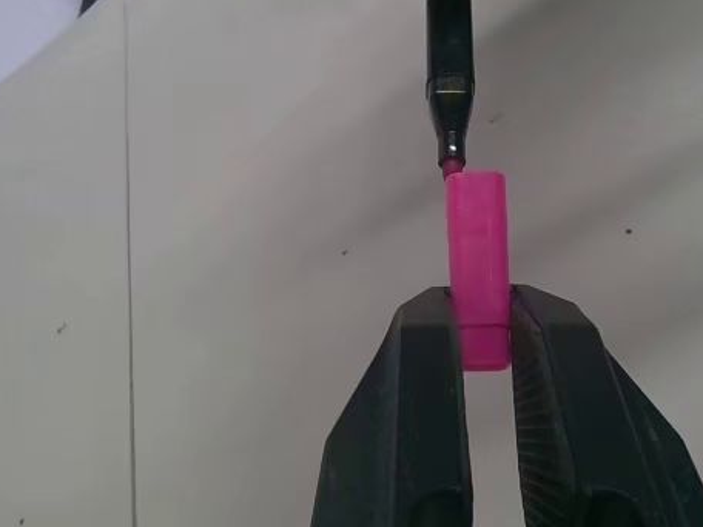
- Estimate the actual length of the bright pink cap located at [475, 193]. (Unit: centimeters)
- 3.3 centimeters.
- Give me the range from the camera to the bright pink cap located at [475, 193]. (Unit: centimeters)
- 10.2 centimeters.
